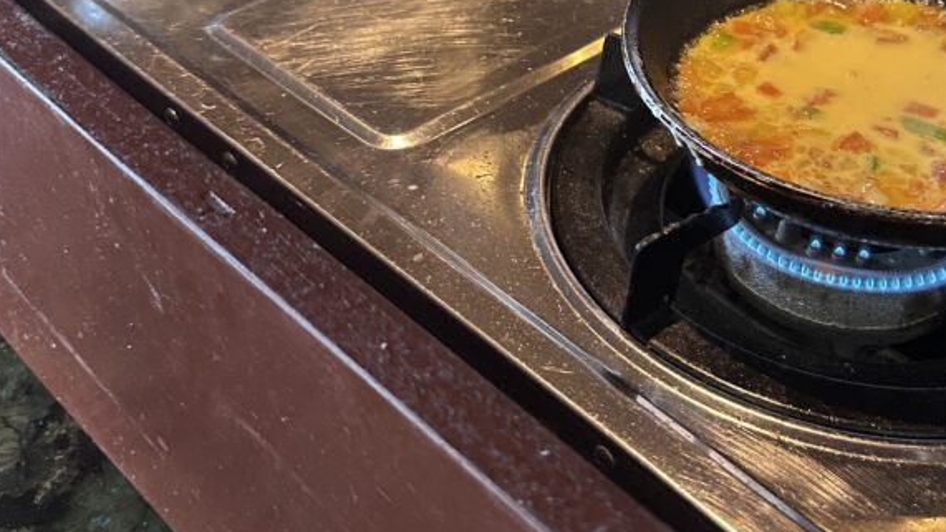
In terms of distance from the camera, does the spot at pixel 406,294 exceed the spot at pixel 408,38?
no

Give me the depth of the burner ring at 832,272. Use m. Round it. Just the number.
0.59

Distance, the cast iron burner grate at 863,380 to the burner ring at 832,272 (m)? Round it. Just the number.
0.04

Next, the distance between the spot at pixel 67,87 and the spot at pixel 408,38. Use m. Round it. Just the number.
0.15

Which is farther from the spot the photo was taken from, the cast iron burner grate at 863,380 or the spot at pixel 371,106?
spot at pixel 371,106

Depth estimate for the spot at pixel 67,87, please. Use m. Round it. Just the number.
0.69

